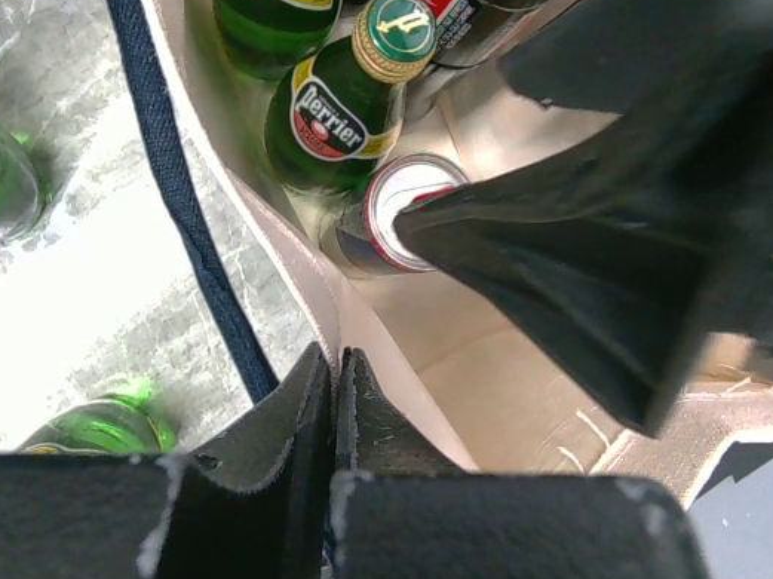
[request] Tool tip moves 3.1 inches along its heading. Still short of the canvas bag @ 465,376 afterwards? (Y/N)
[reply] Y
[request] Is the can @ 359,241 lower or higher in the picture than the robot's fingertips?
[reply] higher
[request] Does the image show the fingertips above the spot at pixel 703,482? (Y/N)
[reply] Y
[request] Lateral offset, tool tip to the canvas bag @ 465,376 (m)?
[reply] right by 0.069 metres
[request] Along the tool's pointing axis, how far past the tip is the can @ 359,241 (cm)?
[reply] 10.3 centimetres
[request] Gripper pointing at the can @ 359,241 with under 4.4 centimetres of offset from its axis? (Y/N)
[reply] N
